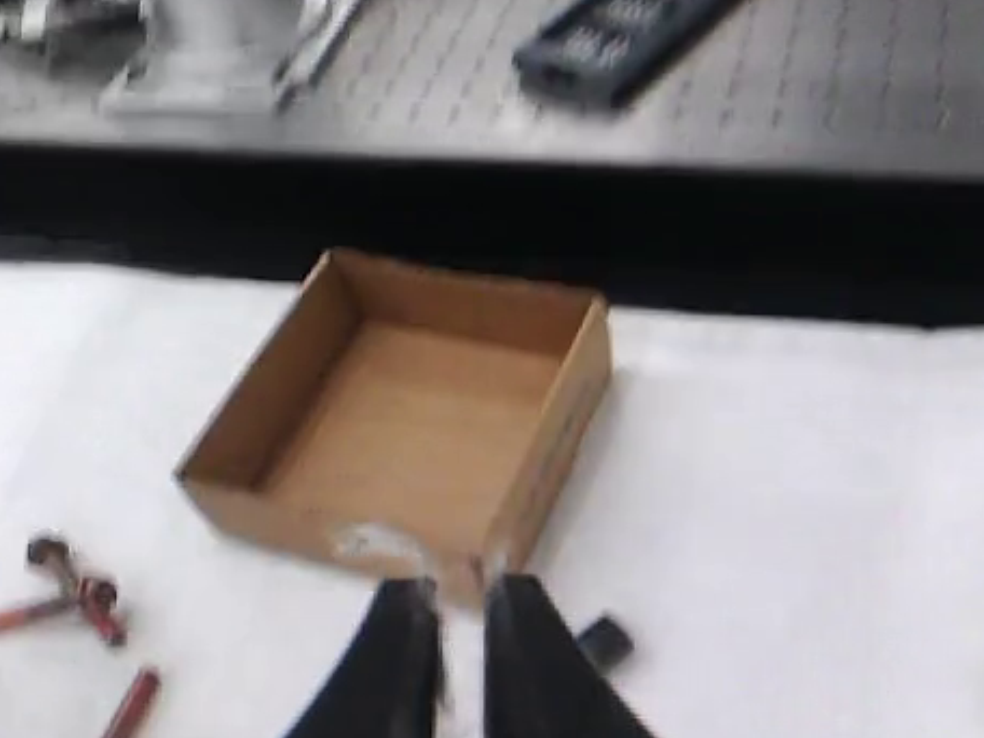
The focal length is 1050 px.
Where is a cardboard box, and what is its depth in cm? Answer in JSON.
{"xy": [557, 421], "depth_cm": 45.4}
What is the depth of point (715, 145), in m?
0.530
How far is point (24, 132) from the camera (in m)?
0.665
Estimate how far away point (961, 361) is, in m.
0.477
